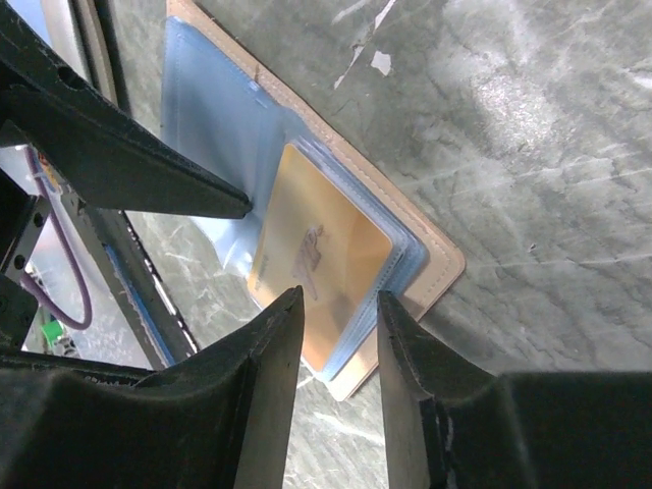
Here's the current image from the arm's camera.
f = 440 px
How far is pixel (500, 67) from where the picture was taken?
103 mm

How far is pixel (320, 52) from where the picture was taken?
144 mm

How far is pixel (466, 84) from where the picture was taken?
111 mm

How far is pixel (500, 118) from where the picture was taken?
107 mm

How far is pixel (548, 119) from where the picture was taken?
99 mm

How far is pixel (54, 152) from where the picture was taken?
173 mm

